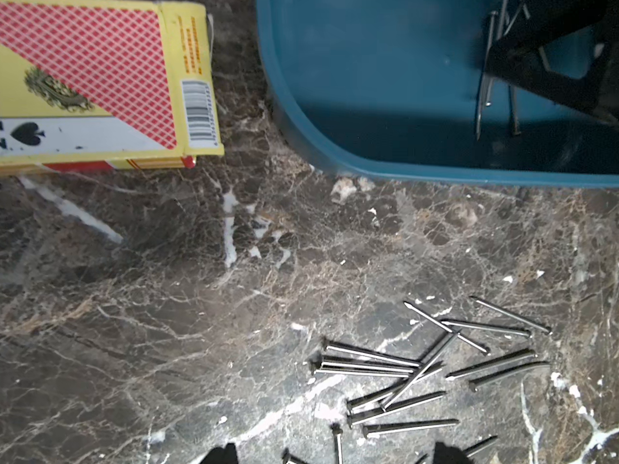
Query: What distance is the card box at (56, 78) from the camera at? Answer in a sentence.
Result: That's 14.0cm.
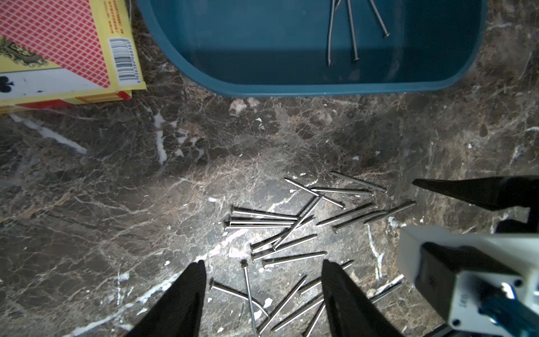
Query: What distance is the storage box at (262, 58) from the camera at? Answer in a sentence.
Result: That's 16.9cm.
